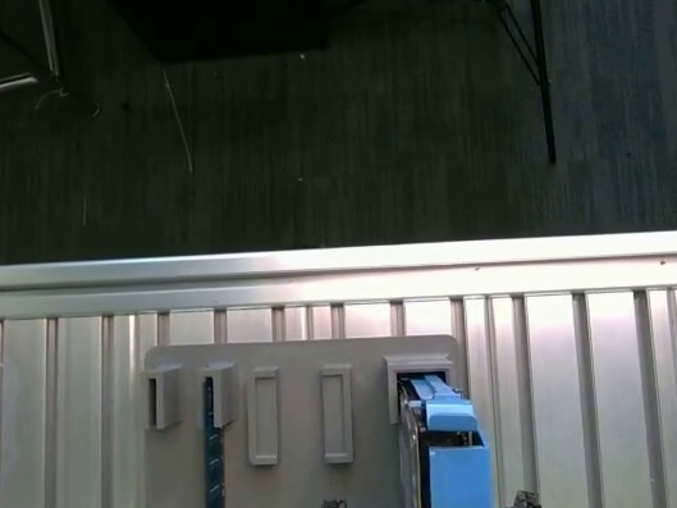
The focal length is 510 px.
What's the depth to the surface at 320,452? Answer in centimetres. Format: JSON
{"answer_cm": 31.4}
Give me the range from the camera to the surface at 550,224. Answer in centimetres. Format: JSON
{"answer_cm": 106.7}
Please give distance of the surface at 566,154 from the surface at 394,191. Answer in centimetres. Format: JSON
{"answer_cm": 37.9}
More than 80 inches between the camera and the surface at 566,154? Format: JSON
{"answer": false}
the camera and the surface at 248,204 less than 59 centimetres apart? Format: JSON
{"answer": false}
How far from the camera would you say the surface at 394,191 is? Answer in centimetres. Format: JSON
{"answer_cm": 111.0}
